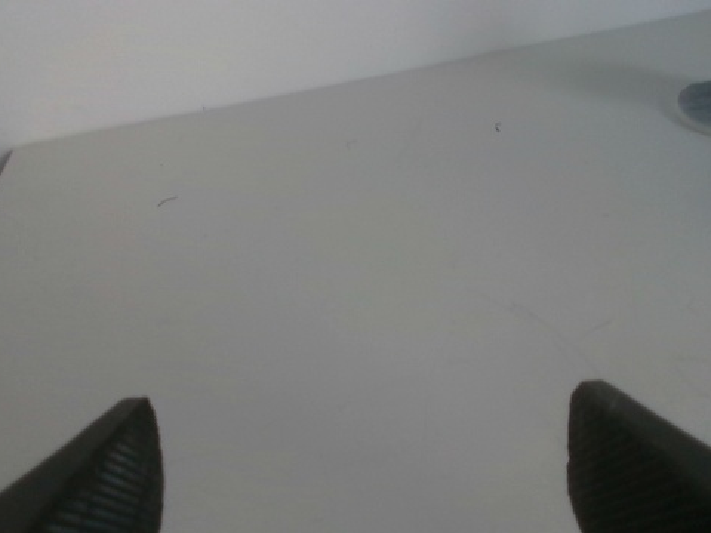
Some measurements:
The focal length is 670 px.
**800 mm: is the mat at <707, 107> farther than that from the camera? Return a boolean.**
false

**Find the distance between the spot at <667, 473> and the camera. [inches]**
It's roughly 3 in from the lens.

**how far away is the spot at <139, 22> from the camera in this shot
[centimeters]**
Its depth is about 58 cm.

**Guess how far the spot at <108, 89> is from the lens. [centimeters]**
The depth is 60 cm.

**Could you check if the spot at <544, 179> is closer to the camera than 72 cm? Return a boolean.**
true

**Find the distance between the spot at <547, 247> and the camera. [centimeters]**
That's 39 cm.

